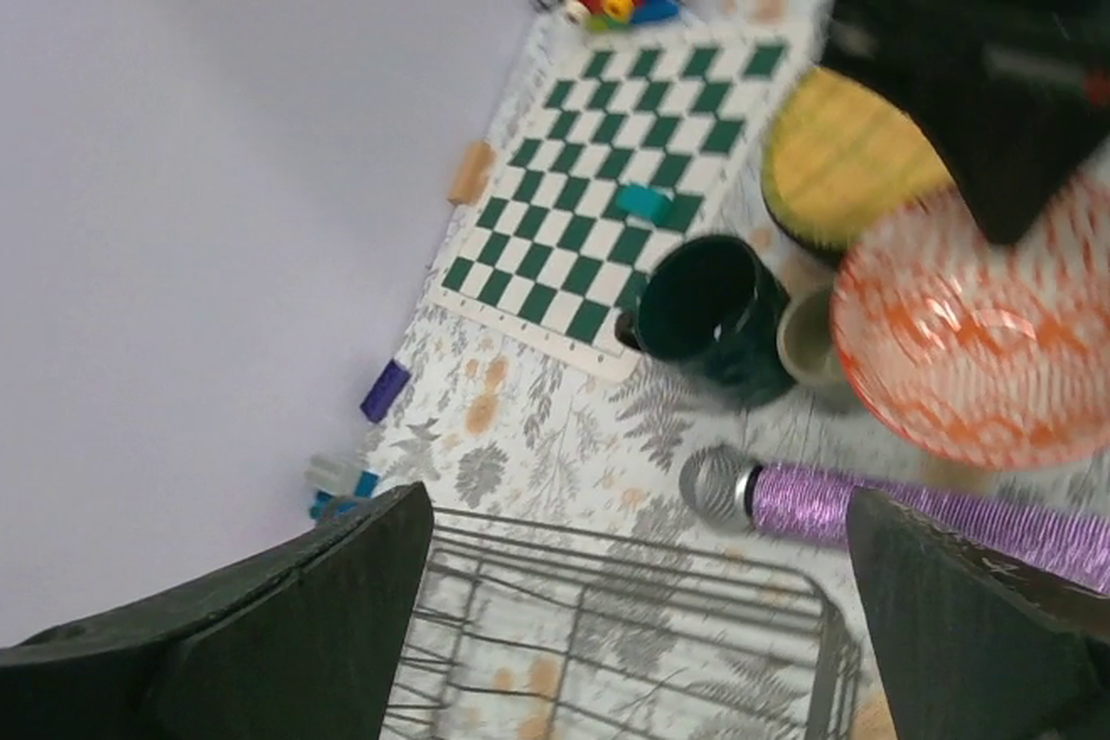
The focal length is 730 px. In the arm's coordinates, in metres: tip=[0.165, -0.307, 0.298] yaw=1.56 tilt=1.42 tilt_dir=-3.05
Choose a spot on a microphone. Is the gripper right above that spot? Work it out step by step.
Microphone: at (779, 498)
Spot straight below the gripper: (959, 687)
Gap right in the image ~ -0.067 m
Gap up in the image ~ 0.099 m
Image right, in the arm's axes = (cos(yaw), sin(yaw)) = (cos(1.56), sin(1.56)) = (0.011, 1.000)
Image up, in the arm's axes = (-sin(yaw), cos(yaw)) = (-1.000, 0.011)
Move = gap right * image right + gap up * image up = -0.067 * (0.011, 1.000) + 0.099 * (-1.000, 0.011) = (-0.100, -0.066) m
Target = tip + move = (0.165, -0.307) + (-0.100, -0.066) = (0.065, -0.373) m
Distance to move = sqrt((-0.100)**2 + (-0.066)**2) = 0.120 m
Lined up (within 0.02 m)? 0.120 >= 0.02, so no
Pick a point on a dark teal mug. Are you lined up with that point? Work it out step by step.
Dark teal mug: at (699, 324)
Spot straight below the gripper: (959, 687)
Gap right in the image ~ -0.115 m
Gap up in the image ~ 0.242 m
Image right, in the arm's axes = (cos(yaw), sin(yaw)) = (cos(1.56), sin(1.56)) = (0.011, 1.000)
Image up, in the arm's axes = (-sin(yaw), cos(yaw)) = (-1.000, 0.011)
Move = gap right * image right + gap up * image up = -0.115 * (0.011, 1.000) + 0.242 * (-1.000, 0.011) = (-0.243, -0.112) m
Target = tip + move = (0.165, -0.307) + (-0.243, -0.112) = (-0.078, -0.419) m
Distance to move = sqrt((-0.243)**2 + (-0.112)**2) = 0.268 m
Lined up (within 0.02 m)? 0.268 >= 0.02, so no
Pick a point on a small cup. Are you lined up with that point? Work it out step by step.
Small cup: at (804, 327)
Spot straight below the gripper: (959, 687)
Gap right in the image ~ -0.038 m
Gap up in the image ~ 0.201 m
Image right, in the arm's axes = (cos(yaw), sin(yaw)) = (cos(1.56), sin(1.56)) = (0.011, 1.000)
Image up, in the arm's axes = (-sin(yaw), cos(yaw)) = (-1.000, 0.011)
Move = gap right * image right + gap up * image up = -0.038 * (0.011, 1.000) + 0.201 * (-1.000, 0.011) = (-0.201, -0.036) m
Target = tip + move = (0.165, -0.307) + (-0.201, -0.036) = (-0.036, -0.343) m
Distance to move = sqrt((-0.201)**2 + (-0.036)**2) = 0.204 m
Lined up (within 0.02 m)? 0.204 >= 0.02, so no
